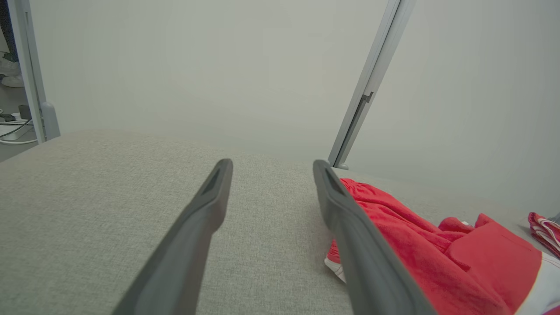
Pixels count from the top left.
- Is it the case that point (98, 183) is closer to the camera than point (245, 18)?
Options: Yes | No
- Yes
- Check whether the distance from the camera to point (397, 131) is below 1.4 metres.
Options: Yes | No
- Yes
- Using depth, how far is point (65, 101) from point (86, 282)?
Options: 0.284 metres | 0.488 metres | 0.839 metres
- 0.839 metres
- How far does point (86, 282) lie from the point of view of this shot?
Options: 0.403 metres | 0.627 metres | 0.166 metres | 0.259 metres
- 0.166 metres
